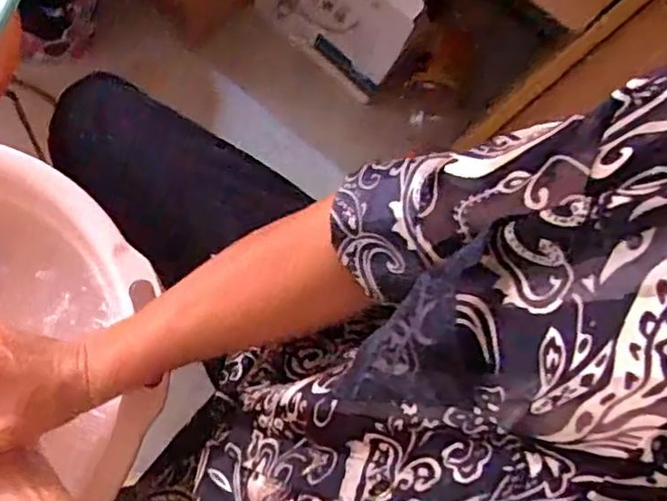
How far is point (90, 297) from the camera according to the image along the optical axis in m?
0.550

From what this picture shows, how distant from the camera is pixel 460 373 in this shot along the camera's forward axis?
278mm

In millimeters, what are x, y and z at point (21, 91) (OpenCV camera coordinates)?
(-563, -288, 1088)

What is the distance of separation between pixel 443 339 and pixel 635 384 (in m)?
0.075

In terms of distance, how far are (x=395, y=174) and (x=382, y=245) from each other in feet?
0.145

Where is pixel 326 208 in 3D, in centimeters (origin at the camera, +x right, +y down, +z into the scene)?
(-0.8, -2.7, 42.7)

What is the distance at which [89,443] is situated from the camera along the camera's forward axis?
0.490 meters

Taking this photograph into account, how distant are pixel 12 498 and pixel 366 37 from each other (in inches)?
38.54

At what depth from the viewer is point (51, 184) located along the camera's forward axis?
518mm

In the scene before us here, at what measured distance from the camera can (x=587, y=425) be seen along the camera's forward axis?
0.234 metres

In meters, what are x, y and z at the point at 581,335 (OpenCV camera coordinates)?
(0.082, 0.029, 0.256)

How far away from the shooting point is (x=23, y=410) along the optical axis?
1.338 feet

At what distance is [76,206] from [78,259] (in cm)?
5.3

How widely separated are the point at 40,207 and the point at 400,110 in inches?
35.50

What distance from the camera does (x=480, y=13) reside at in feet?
3.885

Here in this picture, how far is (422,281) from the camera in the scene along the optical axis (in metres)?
0.318

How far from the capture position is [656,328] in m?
0.241

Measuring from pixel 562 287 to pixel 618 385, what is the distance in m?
0.042
